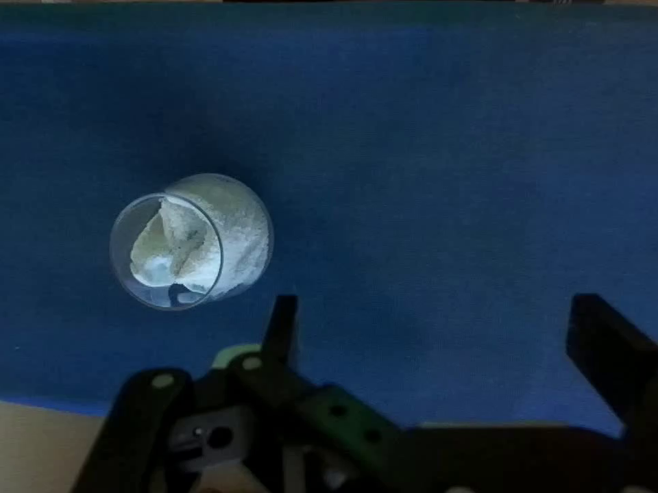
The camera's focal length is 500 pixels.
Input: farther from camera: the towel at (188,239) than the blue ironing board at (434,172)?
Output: no
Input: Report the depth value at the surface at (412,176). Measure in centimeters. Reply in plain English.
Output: It's 36.8 cm away.
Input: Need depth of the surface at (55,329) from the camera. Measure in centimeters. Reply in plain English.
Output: 45.7 cm from the camera.
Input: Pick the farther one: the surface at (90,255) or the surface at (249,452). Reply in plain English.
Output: The surface at (90,255), it's more distant.
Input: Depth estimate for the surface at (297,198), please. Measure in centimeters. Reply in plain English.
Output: Close to 39.0 cm.
